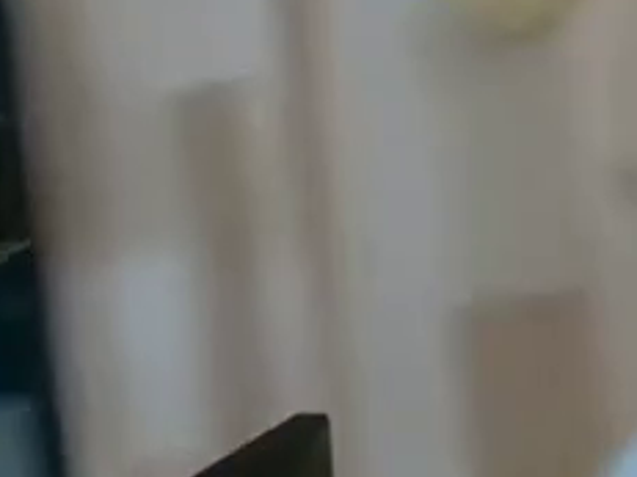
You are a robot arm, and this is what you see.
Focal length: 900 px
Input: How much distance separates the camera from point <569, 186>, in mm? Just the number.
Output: 230
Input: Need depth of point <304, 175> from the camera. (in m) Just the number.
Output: 0.275
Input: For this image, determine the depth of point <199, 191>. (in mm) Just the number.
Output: 296
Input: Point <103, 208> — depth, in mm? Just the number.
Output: 317
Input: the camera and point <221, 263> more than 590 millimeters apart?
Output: No.
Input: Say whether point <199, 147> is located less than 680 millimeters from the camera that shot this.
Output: Yes.
